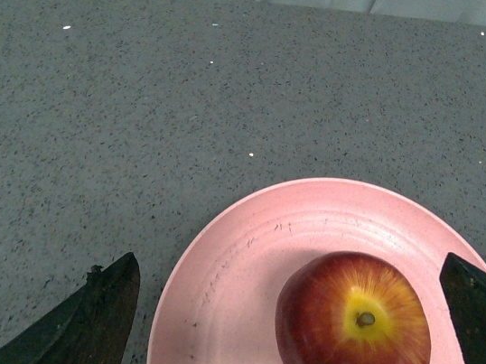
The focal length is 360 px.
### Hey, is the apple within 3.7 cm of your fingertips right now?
no

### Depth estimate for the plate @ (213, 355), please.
21.3 cm

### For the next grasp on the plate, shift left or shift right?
left

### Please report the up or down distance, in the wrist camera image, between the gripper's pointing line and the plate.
down 11.9 cm

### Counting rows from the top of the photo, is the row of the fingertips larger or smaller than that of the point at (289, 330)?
smaller

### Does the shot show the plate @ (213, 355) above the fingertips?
no

